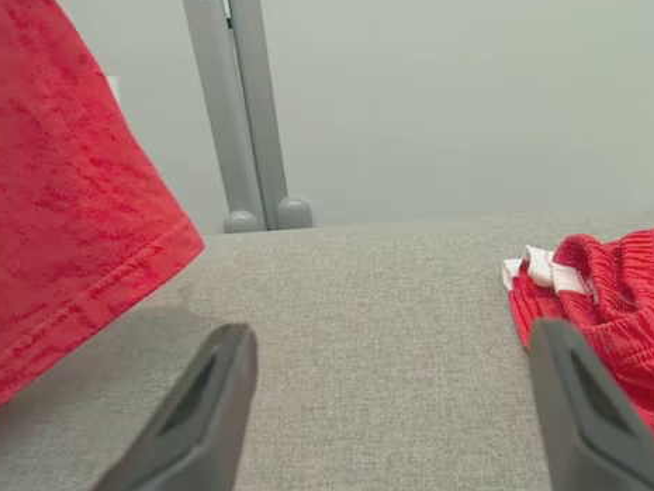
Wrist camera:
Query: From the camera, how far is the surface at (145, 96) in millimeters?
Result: 716 mm
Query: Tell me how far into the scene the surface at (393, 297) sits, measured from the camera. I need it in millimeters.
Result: 356 mm
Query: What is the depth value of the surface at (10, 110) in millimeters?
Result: 270 mm
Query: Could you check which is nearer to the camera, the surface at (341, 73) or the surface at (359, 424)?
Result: the surface at (359, 424)
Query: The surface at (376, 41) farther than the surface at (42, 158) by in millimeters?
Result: 419 mm
